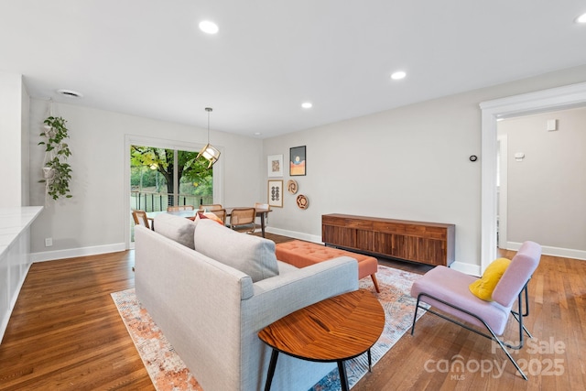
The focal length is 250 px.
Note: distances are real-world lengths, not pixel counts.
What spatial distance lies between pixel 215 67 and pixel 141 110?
2293mm

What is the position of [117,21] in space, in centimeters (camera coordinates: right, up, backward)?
(-142, 141, -204)

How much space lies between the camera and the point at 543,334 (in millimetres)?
2033

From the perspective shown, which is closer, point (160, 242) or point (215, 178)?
point (160, 242)

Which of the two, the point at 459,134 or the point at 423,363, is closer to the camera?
the point at 423,363

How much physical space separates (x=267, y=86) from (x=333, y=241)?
2.83 metres

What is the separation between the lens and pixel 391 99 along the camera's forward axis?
149 inches

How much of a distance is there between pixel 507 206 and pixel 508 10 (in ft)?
13.5

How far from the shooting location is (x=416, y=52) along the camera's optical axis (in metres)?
2.48

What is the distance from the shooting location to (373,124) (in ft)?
14.8

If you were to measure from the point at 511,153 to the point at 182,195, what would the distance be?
6.56 metres

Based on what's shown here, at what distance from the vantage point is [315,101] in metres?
3.89

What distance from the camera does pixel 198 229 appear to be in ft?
6.34

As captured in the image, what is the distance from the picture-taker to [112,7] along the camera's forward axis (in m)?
1.88

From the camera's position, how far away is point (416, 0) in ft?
5.88

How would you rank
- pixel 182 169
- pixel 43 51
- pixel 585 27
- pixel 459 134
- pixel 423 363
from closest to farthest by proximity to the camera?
pixel 423 363 → pixel 585 27 → pixel 43 51 → pixel 459 134 → pixel 182 169

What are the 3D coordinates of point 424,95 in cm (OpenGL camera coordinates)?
(190, 144, -363)

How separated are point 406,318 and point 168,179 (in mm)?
4961

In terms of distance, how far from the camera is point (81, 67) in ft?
9.14

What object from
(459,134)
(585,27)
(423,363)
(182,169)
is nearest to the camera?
(423,363)

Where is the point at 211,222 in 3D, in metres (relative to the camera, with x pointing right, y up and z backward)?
(-0.66, -0.22, -2.04)

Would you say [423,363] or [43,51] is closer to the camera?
[423,363]

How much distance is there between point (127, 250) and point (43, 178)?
1656 millimetres
